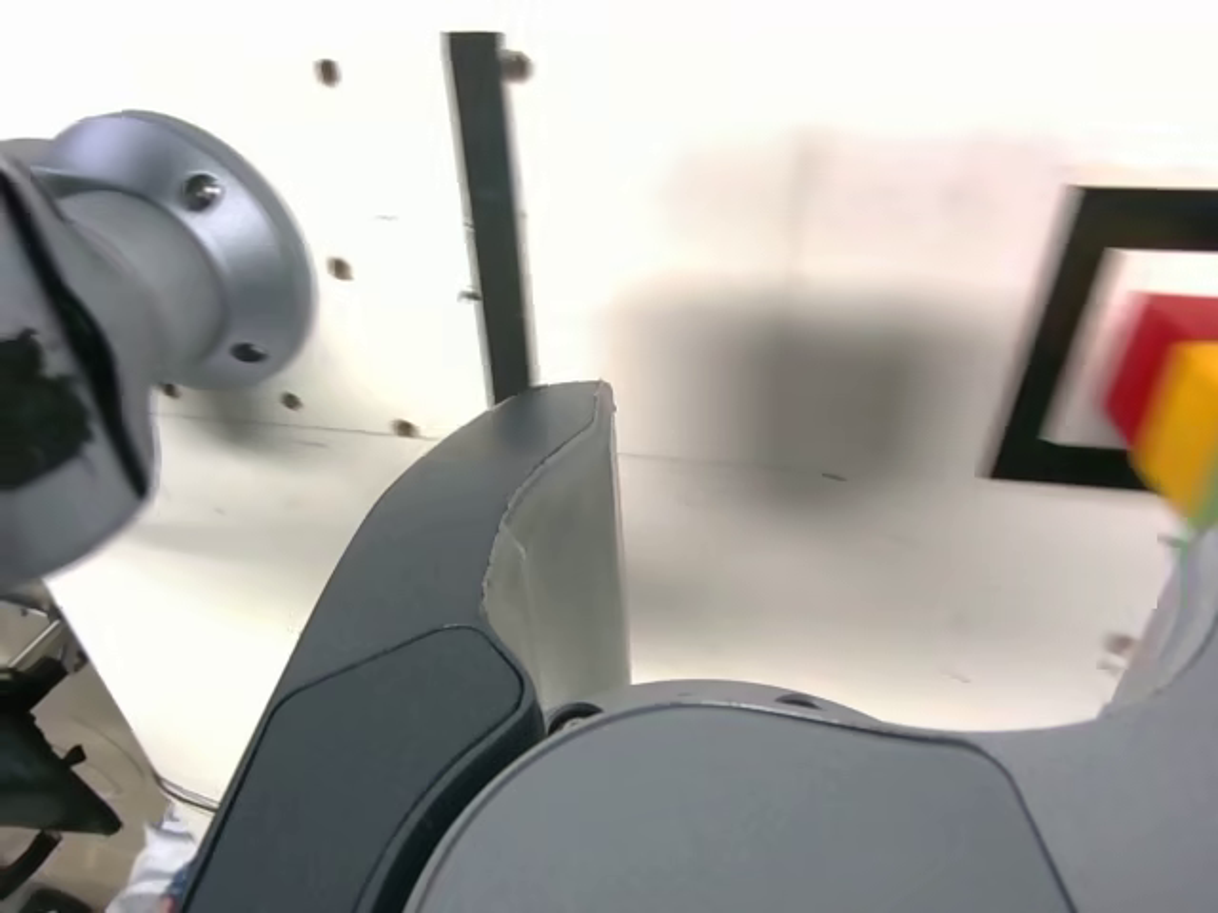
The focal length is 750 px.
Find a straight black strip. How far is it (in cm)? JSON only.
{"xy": [476, 71], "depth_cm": 23.0}
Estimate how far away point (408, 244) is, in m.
0.266
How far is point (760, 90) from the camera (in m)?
0.219
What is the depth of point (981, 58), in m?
0.204
